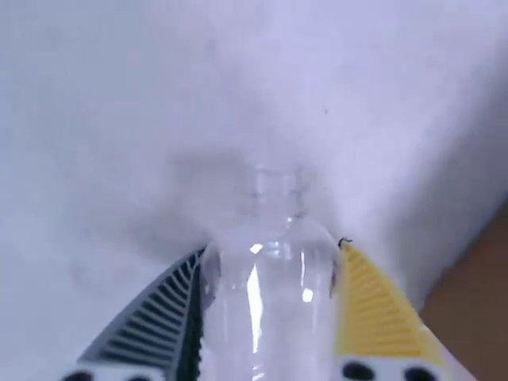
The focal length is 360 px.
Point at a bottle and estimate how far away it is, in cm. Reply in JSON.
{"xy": [268, 266], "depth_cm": 11.6}
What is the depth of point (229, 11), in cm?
10.3
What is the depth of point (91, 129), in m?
0.107
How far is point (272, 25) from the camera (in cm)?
10.5
